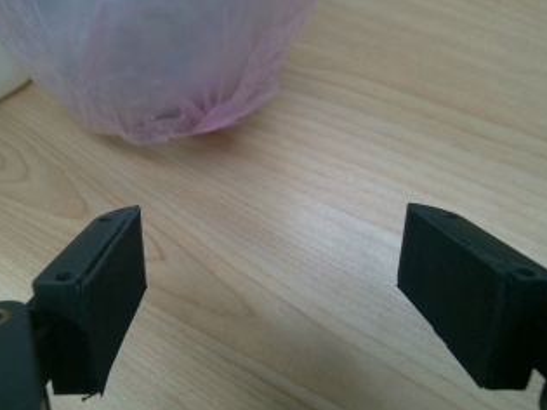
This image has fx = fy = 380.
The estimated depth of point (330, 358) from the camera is 5.1 in.
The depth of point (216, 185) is 6.4 in.
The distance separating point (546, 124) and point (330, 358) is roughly 5.8 in.
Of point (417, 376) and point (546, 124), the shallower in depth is point (417, 376).
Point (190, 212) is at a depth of 6.1 in.
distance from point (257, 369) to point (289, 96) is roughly 5.0 in
